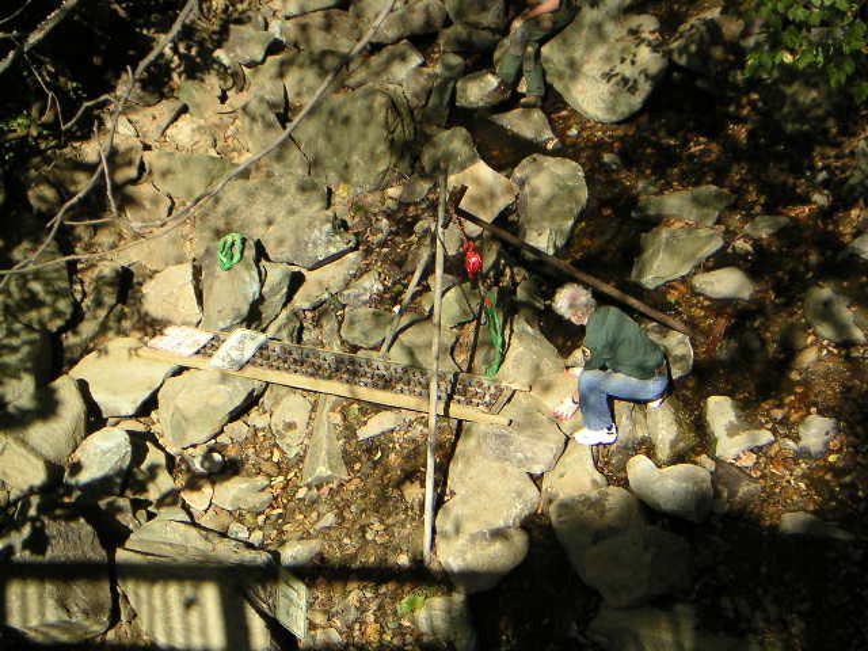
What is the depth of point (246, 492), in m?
10.76
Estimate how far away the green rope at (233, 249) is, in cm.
1150.0
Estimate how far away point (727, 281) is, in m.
11.43
